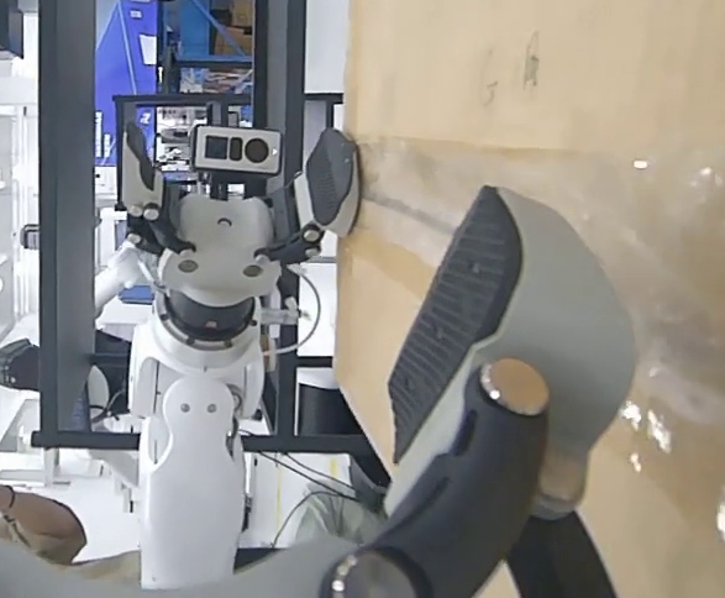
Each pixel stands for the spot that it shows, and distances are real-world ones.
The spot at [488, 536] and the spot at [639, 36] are 11.3 cm apart.
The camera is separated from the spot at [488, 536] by 7.6 cm.
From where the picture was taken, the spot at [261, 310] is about 40.8 cm away.
